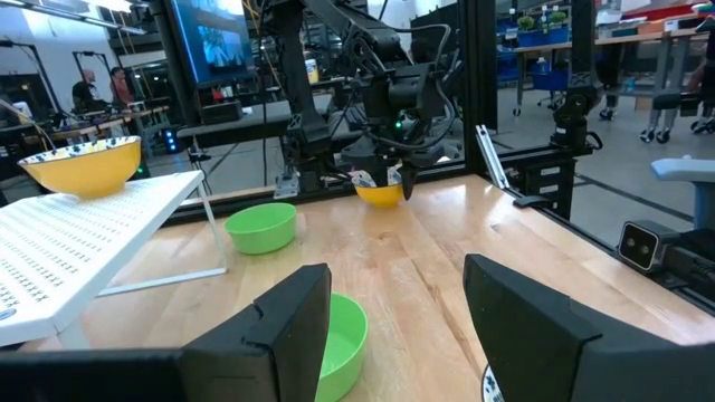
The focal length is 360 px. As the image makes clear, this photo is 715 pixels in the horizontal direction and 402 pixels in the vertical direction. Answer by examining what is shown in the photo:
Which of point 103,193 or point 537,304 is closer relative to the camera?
point 537,304

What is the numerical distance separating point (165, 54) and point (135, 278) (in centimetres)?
74.5

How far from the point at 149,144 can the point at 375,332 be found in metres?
4.597

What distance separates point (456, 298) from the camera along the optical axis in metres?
0.411

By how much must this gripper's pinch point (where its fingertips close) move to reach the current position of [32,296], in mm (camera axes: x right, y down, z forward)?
(-209, 37, 108)

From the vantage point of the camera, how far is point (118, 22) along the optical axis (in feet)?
14.199

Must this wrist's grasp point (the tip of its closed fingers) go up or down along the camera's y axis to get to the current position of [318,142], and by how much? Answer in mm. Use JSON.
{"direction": "up", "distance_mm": 143}

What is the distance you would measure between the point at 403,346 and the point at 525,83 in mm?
4676

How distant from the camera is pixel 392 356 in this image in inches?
13.49

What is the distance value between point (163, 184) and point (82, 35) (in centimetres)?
517.0

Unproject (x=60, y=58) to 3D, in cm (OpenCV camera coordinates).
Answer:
(-336.0, -163.6, 400.8)

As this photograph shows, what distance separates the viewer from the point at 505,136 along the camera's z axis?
123.33 inches

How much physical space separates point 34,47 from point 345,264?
4.953 metres

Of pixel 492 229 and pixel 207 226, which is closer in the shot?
pixel 492 229

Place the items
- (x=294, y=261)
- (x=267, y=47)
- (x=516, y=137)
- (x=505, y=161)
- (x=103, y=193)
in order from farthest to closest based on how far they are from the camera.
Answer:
(x=516, y=137)
(x=505, y=161)
(x=267, y=47)
(x=294, y=261)
(x=103, y=193)

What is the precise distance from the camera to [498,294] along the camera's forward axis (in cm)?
8.4

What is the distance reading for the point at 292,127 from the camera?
28.19 inches

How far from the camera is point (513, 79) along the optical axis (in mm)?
4367

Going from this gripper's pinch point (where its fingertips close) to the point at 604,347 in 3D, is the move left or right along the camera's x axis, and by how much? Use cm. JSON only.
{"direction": "right", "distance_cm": 2.8}

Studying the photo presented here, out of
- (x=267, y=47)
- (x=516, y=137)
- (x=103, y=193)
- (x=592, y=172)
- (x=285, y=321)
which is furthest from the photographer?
(x=516, y=137)

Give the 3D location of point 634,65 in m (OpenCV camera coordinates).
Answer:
(2.769, -1.411, 3.620)

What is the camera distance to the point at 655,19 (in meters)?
3.000

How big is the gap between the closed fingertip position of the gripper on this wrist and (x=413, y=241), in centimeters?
45.0

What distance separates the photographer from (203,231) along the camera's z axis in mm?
695

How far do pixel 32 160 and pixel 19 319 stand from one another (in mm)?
286

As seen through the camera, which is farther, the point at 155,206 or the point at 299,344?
the point at 155,206

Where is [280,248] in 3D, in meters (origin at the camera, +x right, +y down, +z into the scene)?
(-0.130, 0.072, 0.589)
